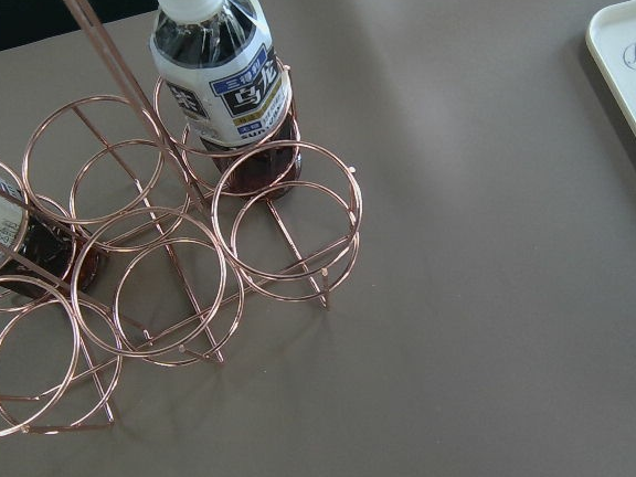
Seen from the camera, the surface at x=553, y=245 lies at a depth of 40.1 cm.
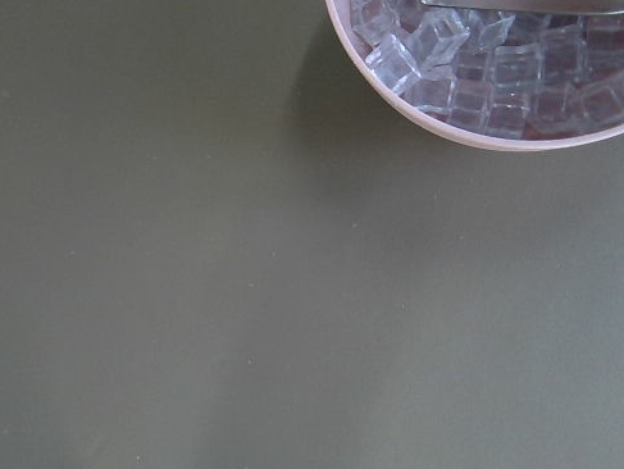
Seen from the camera, the surface at x=551, y=90 lies at a depth of 31.4 cm.
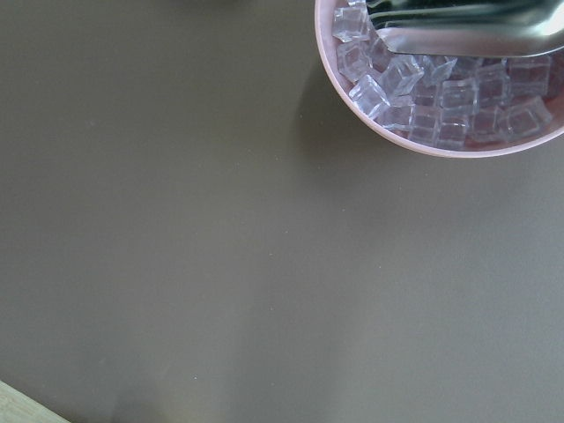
Seen from the camera, the surface at x=468, y=38 lies at a depth of 27.1 cm.
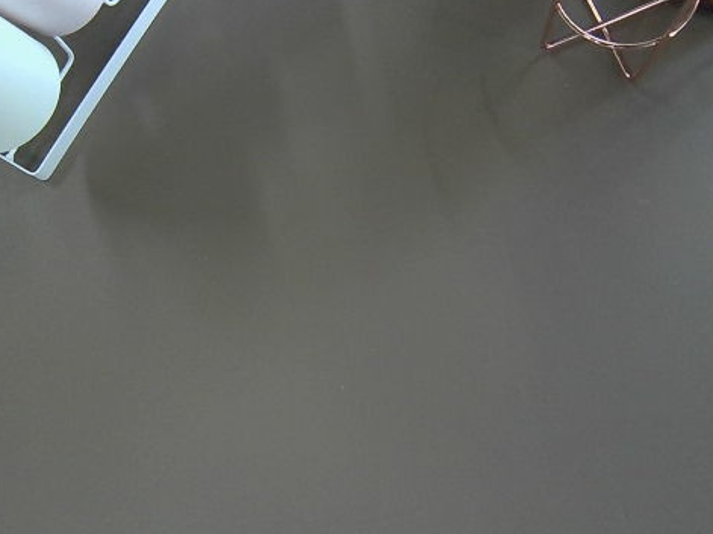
Seen from the camera, the surface at x=453, y=474 lies at a depth of 42.6 cm.
